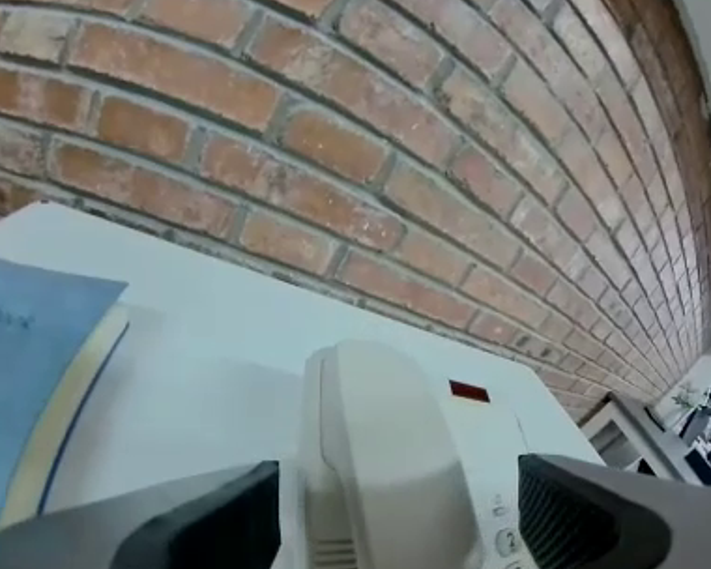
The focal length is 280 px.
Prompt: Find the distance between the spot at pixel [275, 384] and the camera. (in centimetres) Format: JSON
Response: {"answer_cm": 21.0}

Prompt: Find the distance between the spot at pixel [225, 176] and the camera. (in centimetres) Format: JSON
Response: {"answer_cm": 28.6}

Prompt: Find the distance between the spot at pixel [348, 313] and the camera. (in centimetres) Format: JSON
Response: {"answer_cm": 35.1}

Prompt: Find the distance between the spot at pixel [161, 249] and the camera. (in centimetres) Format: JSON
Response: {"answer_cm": 27.2}

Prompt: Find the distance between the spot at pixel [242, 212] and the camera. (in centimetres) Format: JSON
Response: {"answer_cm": 30.7}

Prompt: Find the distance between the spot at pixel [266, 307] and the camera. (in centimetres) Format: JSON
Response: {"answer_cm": 28.2}

